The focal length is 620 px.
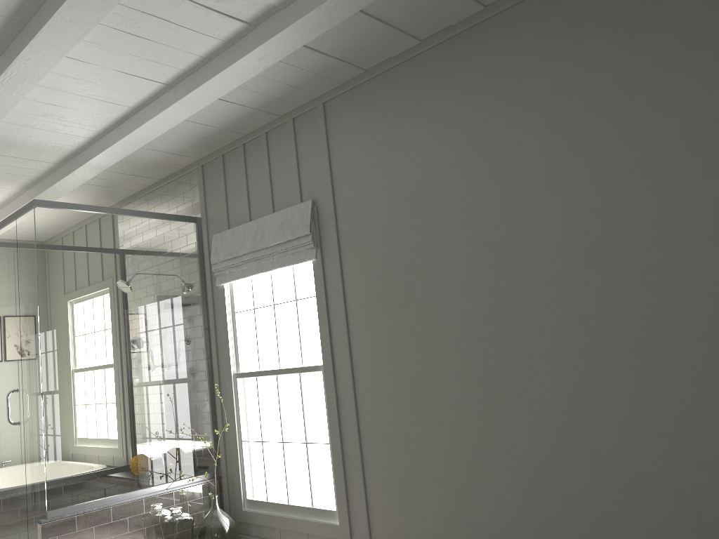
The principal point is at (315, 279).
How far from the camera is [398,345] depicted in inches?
130

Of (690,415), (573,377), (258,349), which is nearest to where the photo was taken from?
(690,415)

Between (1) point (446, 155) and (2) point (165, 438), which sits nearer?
(1) point (446, 155)

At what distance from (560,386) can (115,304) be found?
279 centimetres

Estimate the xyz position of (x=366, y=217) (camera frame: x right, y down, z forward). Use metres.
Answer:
(0.29, -0.35, 3.48)

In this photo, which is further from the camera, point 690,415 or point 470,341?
point 470,341

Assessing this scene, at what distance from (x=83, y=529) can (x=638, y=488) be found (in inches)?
118

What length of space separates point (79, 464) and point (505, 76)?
10.6 ft

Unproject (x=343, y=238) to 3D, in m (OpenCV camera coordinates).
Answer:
(0.16, -0.24, 3.61)

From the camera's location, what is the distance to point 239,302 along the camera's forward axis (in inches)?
172

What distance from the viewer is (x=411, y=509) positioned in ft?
10.6

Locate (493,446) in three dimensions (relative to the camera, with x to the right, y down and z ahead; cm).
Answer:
(83, 78, 290)

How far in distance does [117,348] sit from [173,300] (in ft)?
1.77

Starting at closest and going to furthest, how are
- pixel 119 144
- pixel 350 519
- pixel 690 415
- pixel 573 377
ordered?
pixel 690 415 < pixel 573 377 < pixel 350 519 < pixel 119 144

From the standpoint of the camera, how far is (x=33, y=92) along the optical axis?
334cm

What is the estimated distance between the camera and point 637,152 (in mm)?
2482

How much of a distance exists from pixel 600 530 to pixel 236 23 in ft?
8.92

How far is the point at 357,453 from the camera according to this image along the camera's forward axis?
348cm

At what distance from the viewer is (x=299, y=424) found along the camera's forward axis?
3857 mm

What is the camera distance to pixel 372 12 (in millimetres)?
2919

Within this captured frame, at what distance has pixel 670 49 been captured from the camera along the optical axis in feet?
7.88

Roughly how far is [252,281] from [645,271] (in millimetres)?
2515

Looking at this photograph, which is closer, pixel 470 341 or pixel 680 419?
pixel 680 419
